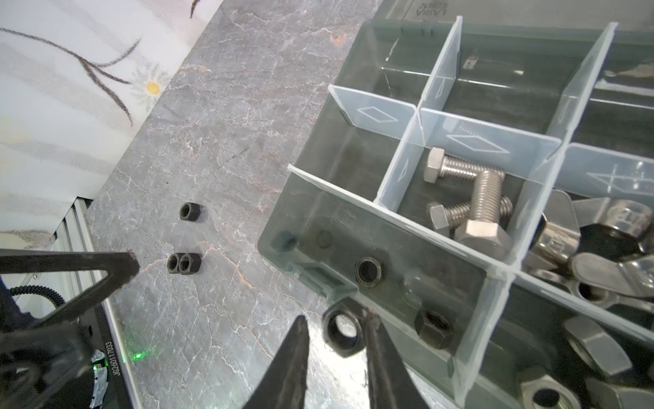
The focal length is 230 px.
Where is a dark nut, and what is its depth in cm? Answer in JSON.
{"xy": [189, 260], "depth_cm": 25.8}
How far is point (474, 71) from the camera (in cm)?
17.6
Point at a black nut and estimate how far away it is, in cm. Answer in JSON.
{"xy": [432, 326], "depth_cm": 13.9}
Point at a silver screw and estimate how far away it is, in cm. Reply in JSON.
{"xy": [444, 165], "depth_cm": 16.2}
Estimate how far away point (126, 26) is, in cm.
36.6
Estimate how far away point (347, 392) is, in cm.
17.2
